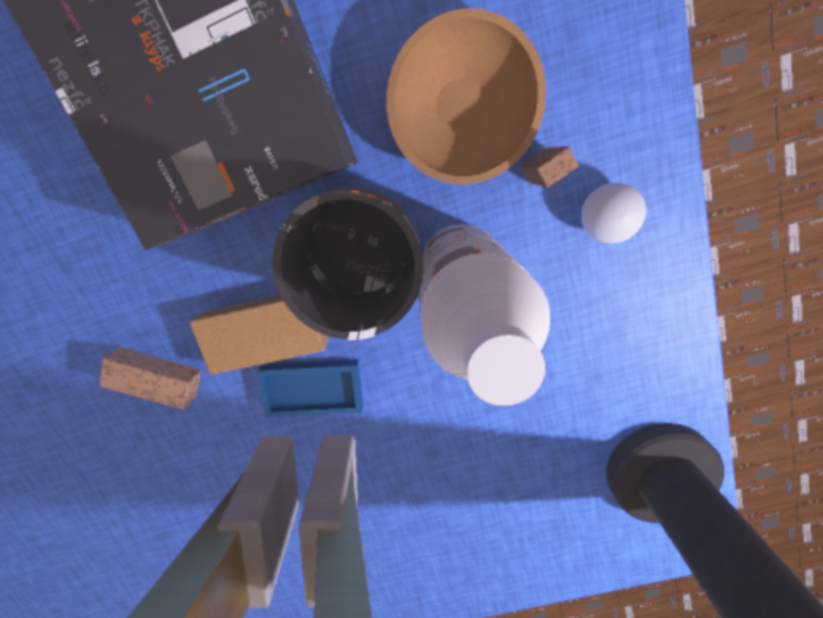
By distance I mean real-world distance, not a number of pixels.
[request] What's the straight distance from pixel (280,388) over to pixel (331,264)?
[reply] 11.4 cm
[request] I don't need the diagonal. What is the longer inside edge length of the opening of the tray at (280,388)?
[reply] 7.1 cm
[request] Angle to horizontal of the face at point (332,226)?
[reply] 0°
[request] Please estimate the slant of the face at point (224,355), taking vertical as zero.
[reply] 90°
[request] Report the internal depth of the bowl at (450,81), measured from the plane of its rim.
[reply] 3.0 cm
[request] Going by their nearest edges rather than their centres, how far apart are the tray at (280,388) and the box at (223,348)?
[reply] 0.9 cm
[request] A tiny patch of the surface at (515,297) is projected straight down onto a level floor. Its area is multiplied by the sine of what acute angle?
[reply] 27°
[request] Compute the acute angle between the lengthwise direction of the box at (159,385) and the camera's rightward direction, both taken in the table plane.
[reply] 18°
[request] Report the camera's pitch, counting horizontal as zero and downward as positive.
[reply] 73°
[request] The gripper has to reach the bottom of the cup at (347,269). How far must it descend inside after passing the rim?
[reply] 7.8 cm
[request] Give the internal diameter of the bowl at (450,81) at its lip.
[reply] 8.7 cm
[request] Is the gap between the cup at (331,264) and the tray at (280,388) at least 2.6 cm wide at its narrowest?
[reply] yes
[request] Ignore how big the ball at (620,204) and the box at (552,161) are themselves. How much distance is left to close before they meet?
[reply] 2.8 cm
